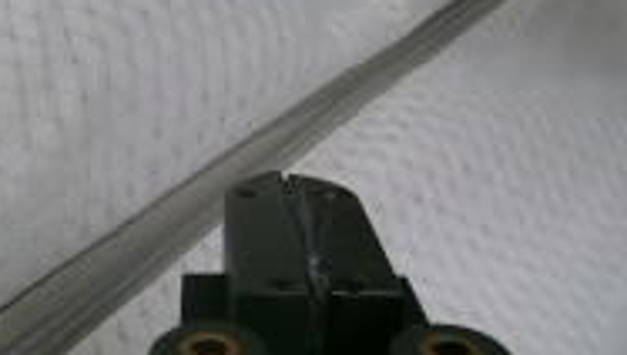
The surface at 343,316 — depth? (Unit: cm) 7.8 cm
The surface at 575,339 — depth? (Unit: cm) 19.8 cm
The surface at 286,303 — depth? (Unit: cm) 7.8 cm
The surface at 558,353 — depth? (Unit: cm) 19.3 cm
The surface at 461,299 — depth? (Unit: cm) 19.2 cm
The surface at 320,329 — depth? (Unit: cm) 8.0 cm
